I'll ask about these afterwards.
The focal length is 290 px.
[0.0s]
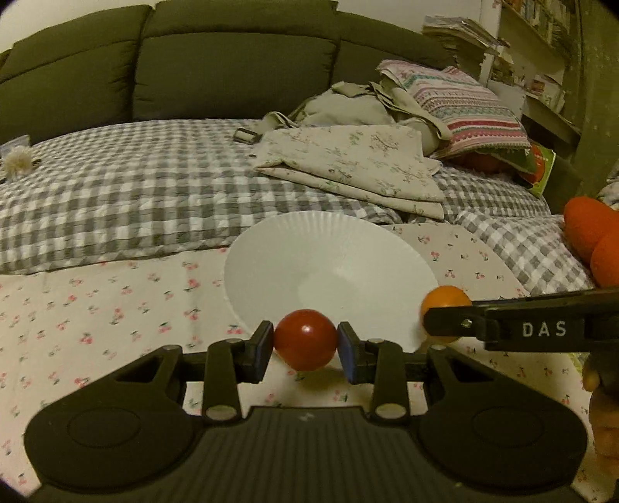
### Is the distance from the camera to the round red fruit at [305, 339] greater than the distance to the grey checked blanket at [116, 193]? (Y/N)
N

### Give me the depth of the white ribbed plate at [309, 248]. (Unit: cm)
33.2 centimeters

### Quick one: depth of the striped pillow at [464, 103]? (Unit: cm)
51.5 centimeters

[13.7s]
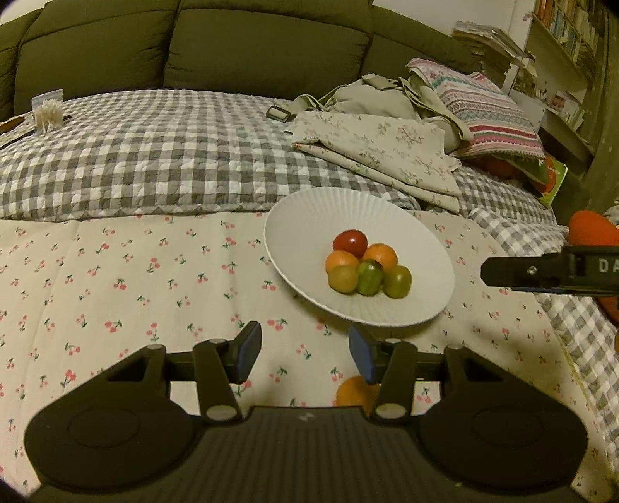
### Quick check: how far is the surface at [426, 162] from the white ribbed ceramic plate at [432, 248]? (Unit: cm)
24.4 centimeters

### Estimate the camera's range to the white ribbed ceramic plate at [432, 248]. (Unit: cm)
32.9 centimeters

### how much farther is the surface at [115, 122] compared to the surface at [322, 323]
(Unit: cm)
10.5 centimeters

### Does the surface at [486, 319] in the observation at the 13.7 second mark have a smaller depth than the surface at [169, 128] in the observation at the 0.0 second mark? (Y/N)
Y

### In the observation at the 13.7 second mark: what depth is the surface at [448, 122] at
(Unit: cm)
51.7 centimeters

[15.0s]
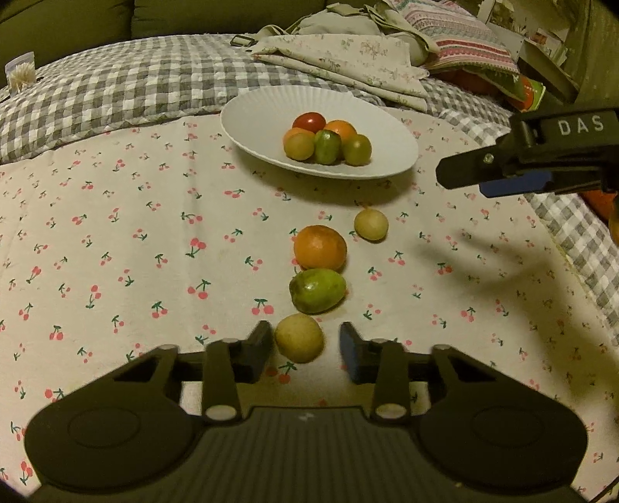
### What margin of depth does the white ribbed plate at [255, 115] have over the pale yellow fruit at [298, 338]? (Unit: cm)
14.6 centimeters

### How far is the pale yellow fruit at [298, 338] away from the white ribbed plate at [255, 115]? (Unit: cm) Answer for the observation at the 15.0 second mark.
25.6 centimeters

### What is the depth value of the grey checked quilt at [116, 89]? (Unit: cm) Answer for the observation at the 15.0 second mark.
26.9 centimeters

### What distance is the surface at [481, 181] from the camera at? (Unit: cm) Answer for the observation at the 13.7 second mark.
52.7 centimeters

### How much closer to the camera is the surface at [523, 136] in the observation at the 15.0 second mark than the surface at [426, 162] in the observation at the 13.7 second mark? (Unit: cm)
40.7 centimeters

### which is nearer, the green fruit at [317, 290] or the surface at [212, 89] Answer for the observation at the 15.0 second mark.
The green fruit at [317, 290]

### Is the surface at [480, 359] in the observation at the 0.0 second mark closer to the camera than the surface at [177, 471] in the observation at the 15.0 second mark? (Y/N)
N

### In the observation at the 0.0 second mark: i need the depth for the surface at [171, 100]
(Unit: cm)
62.6 centimeters

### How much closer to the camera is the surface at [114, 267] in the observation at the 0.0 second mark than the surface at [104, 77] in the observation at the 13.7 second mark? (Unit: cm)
25.3 centimeters

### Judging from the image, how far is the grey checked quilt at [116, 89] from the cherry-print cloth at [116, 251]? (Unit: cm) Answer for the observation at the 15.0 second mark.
25.7 centimeters

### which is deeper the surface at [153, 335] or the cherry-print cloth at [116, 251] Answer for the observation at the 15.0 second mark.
The cherry-print cloth at [116, 251]

